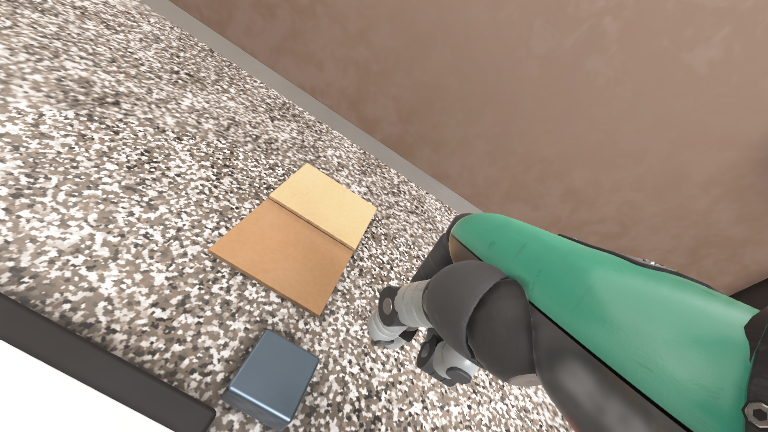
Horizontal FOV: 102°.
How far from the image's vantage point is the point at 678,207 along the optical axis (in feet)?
1.999

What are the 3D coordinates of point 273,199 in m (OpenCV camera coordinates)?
(-0.130, -0.019, 0.366)

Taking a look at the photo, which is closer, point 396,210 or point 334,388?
point 334,388

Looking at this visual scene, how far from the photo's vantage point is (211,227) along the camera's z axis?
308 millimetres

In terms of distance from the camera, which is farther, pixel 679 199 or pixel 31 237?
pixel 679 199

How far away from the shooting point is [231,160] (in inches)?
15.22

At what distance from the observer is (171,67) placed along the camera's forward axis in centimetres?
45.5

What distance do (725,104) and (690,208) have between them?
19.7cm

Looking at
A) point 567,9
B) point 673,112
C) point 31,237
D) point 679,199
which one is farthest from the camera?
point 679,199

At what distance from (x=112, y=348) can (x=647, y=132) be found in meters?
0.778

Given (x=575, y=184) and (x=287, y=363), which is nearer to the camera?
(x=287, y=363)

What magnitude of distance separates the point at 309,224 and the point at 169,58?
13.95 inches

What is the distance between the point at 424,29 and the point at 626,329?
2.007 feet

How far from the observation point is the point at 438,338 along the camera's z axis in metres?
0.173

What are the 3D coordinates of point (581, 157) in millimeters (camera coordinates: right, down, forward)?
(384, -114, 605)

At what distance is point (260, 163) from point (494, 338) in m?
0.391

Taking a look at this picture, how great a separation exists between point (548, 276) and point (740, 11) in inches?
26.59

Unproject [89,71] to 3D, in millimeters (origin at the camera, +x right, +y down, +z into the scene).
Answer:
(-349, -171, 368)

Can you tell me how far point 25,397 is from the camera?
16.0cm

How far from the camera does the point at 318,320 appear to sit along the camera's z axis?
0.978ft

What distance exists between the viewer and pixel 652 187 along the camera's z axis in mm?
602

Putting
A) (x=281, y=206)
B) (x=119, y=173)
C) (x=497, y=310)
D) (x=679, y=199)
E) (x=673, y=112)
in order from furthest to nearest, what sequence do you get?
(x=679, y=199)
(x=673, y=112)
(x=281, y=206)
(x=119, y=173)
(x=497, y=310)

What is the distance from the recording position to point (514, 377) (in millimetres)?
86
